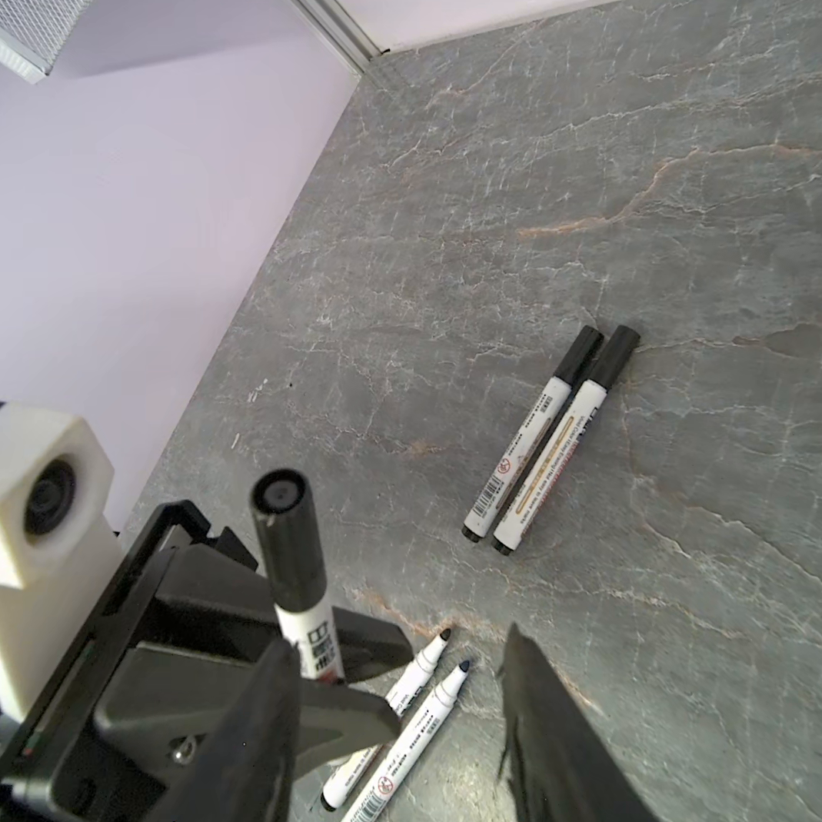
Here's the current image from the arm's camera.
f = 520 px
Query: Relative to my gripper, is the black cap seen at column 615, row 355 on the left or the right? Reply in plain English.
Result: Going by the photo, right.
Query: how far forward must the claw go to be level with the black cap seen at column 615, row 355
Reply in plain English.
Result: Around 20 centimetres to go.
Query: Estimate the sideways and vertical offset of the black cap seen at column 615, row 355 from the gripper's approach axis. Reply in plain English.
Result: It's 12 centimetres to the right and 3 centimetres down in the gripper's frame.
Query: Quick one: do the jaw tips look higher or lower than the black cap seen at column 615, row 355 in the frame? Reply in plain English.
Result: In the frame, the jaw tips appear lower than the black cap seen at column 615, row 355.
